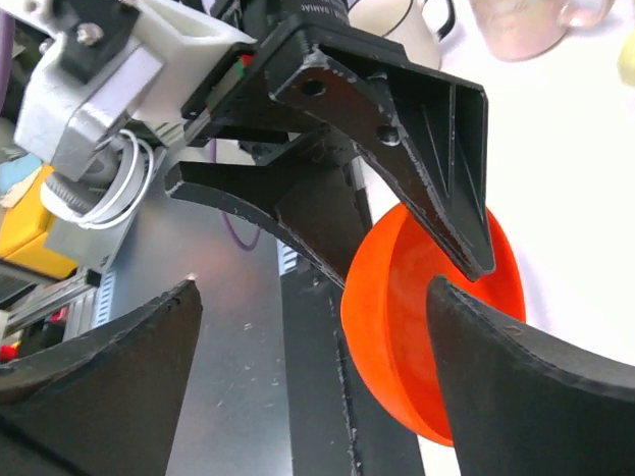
Q: To move the tan mug at 527,16 farther from the frame's centre, would a right or left pan of the camera help? Return JSON.
A: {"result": "left"}
Q: Dragging the tan mug at 527,16 to the right in the image: away from the centre or toward the centre? Return JSON.
A: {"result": "away from the centre"}
Q: To separate the white mug at 386,12 from the gripper, is it good advice to move the white mug at 386,12 toward the camera image's left? Return JSON.
A: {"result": "no"}
Q: Would you agree or disagree with calling it a mistake to say the white mug at 386,12 is left of the gripper from the camera's view? Return JSON.
A: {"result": "agree"}
